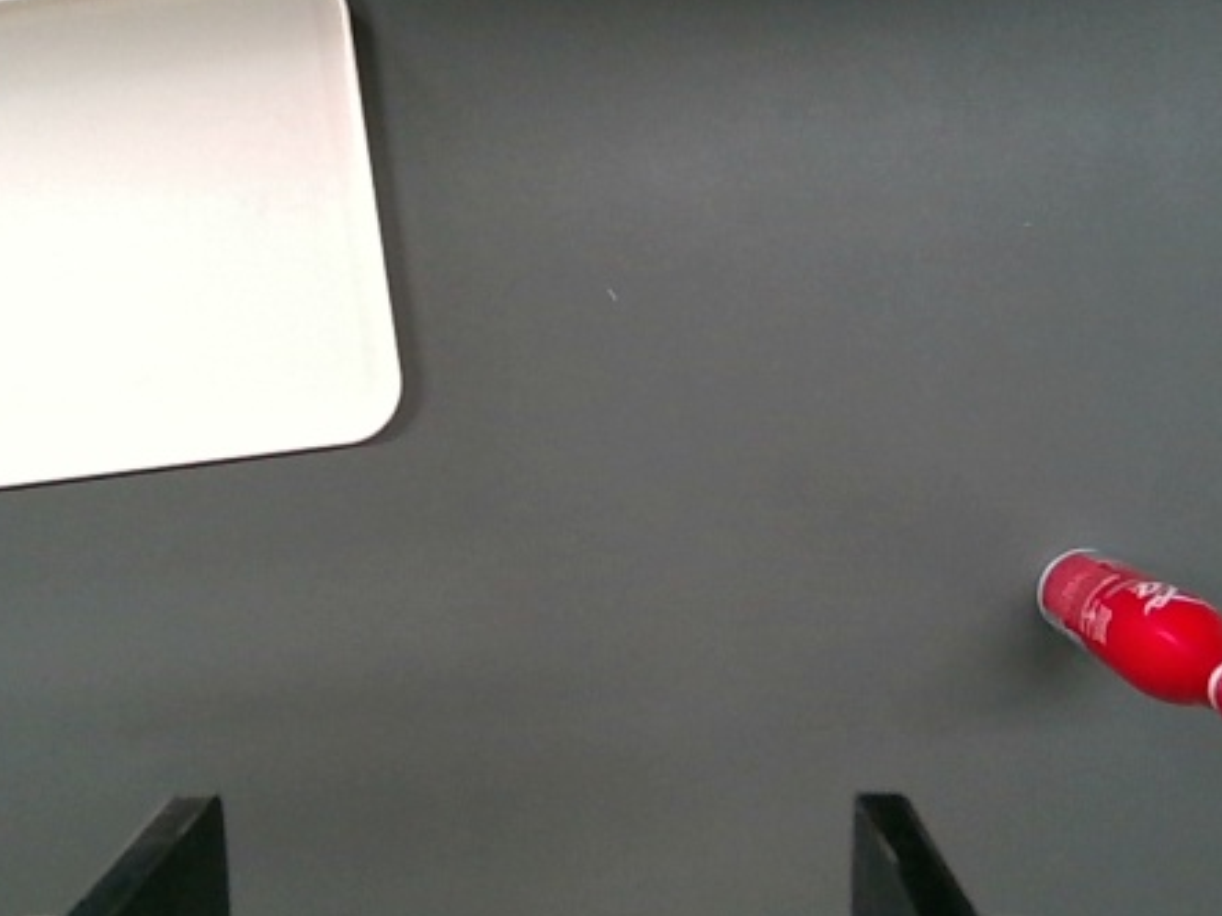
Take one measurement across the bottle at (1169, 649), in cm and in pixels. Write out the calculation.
Actual span ≈ 5.0 cm
Endpoints: (1147, 693), (1196, 596)
Span in pixels = √((1196 − 1147)² + (693 − 596)²) = 109 px
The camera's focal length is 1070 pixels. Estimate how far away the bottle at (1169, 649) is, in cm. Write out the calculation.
Depth = focal length × actual span ÷ span in pixels = 1070 × 5.0 ÷ 109 = 49.1 cm
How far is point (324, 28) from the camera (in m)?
0.575
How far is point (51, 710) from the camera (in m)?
0.613
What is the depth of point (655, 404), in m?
0.590
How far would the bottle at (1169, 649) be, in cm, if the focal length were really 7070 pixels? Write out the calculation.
Depth = focal length × actual span ÷ span in pixels = 7070 × 5.0 ÷ 109 = 324.3 cm
